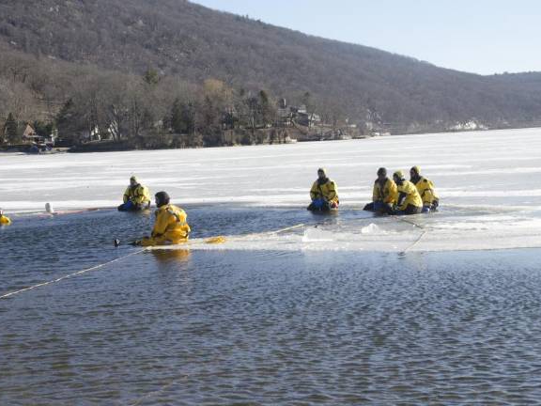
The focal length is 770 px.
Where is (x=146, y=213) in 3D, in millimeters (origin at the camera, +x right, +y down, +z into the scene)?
(-3829, 335, 23960)

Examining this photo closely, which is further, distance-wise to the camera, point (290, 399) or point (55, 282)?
point (55, 282)

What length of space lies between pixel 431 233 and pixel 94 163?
47.7 meters

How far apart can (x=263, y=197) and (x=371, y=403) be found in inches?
790

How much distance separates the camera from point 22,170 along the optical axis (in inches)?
2019

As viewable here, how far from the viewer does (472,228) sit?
55.6 feet

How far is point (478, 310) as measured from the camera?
33.3 ft

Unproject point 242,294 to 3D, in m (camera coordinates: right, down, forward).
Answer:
(-0.42, 1.39, 11.71)

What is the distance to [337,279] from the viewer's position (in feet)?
41.2

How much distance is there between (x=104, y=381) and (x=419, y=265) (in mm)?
7035

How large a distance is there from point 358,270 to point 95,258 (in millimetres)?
5593

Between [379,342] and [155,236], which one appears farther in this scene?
[155,236]

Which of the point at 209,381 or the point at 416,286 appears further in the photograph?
the point at 416,286

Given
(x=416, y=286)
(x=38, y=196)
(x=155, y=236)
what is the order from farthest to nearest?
(x=38, y=196)
(x=155, y=236)
(x=416, y=286)

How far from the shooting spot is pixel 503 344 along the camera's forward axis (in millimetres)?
8592

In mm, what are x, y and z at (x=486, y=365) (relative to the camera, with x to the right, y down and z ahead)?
(2217, 1659, 7923)

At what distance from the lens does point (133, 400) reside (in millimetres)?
7313

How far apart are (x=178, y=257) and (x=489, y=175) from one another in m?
20.4

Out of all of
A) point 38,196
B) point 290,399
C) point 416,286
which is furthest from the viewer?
point 38,196

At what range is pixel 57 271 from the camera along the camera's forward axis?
14.4m

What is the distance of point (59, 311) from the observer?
11.0 m

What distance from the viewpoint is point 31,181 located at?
38846 millimetres

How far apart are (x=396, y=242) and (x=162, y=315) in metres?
6.86
